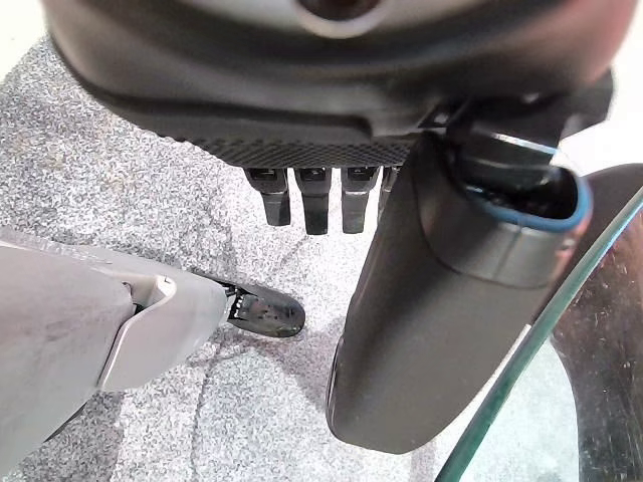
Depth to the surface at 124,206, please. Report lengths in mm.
454 mm
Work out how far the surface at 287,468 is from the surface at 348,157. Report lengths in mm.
527 mm
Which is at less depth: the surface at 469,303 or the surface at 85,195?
the surface at 469,303
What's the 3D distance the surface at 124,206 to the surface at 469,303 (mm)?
530 mm
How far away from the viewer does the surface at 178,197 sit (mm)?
474 mm
